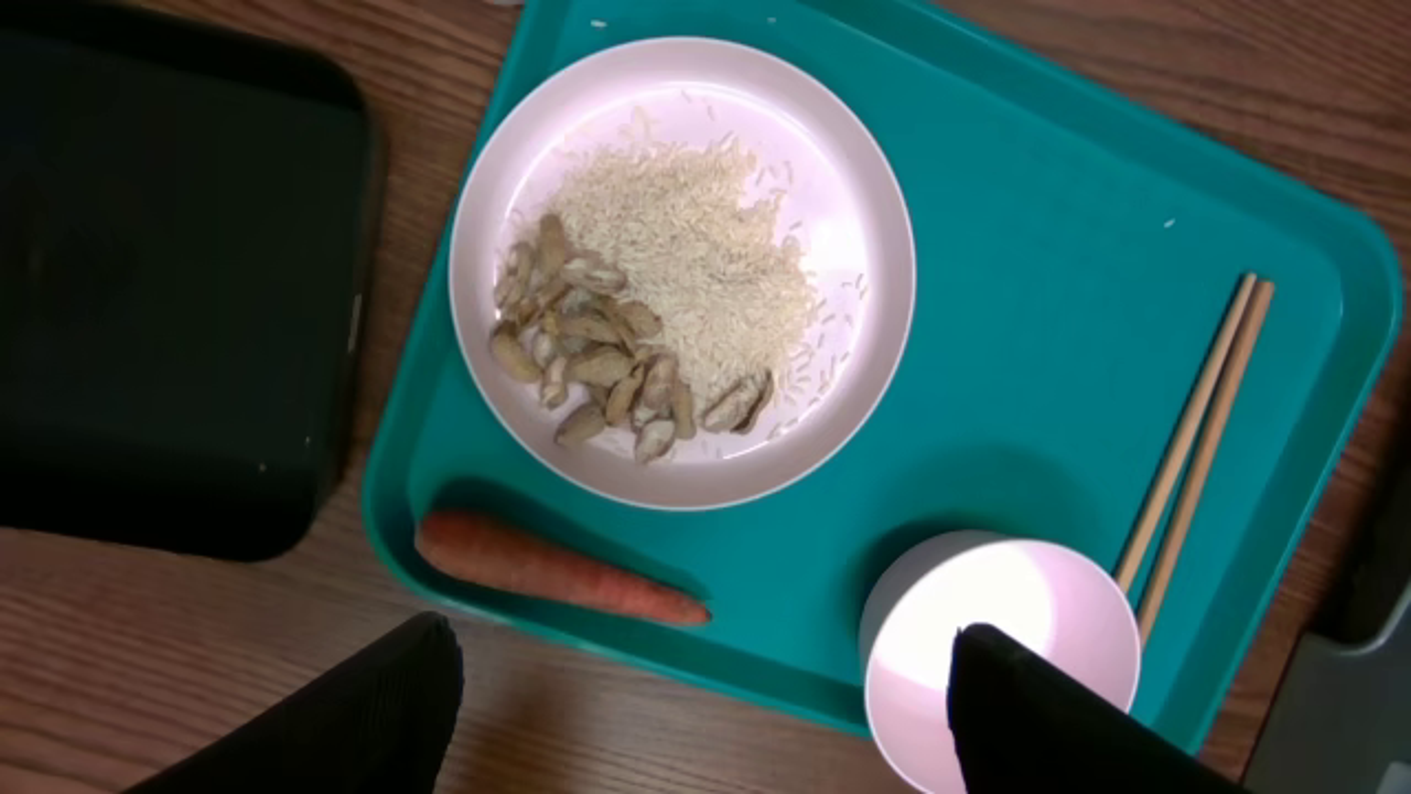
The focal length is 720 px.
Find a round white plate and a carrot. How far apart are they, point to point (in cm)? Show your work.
Round white plate: at (688, 91), depth ≈ 28.9 cm
Carrot: at (477, 550), depth ≈ 28.7 cm
Difference in the image plane ≈ 20.3 cm
Depth difference = 28.9 - 28.7 = 0.2 cm
Straight-line distance = √(difference in the image plane² + depth difference²) = √(20.3² + 0.2²) = 20.3 cm
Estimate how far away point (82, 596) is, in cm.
29.8
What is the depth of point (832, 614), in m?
0.335
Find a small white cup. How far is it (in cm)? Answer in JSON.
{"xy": [977, 576], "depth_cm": 33.3}
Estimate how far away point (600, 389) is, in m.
0.294
